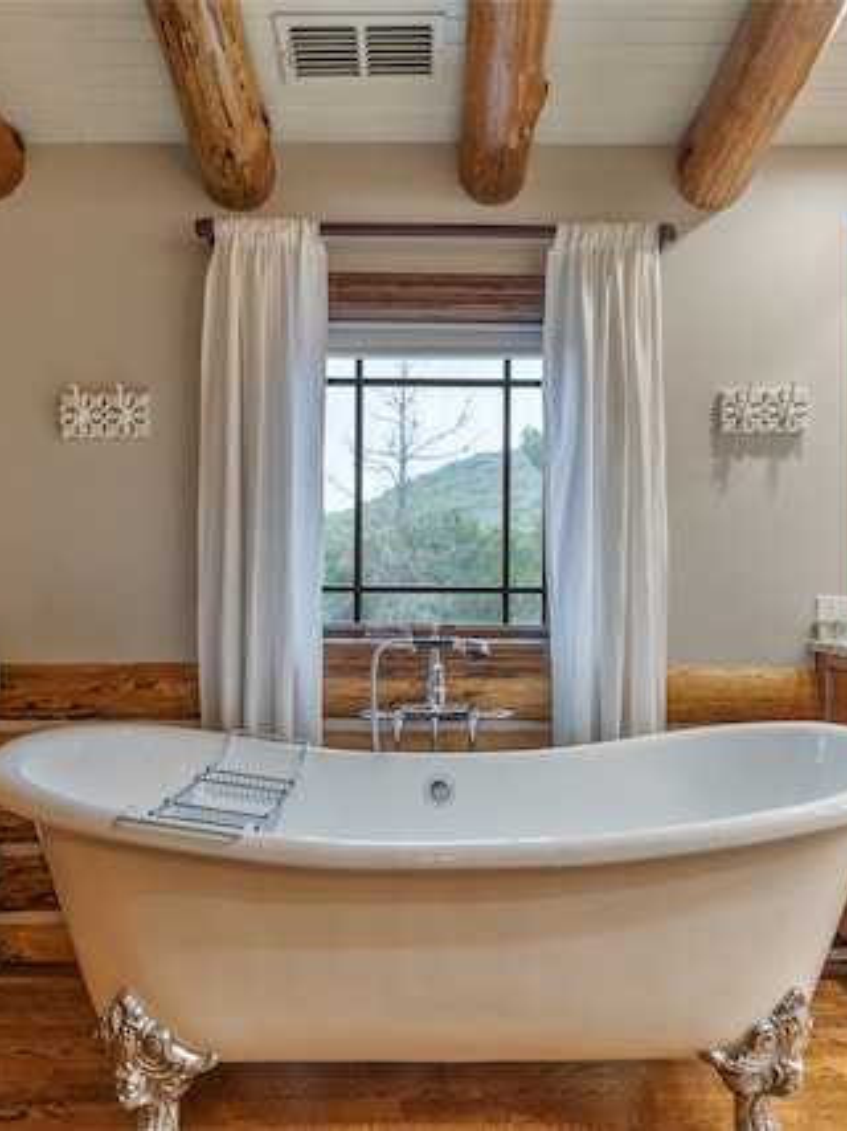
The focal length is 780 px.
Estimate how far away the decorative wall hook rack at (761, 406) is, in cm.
222.9
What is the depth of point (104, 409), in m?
2.223
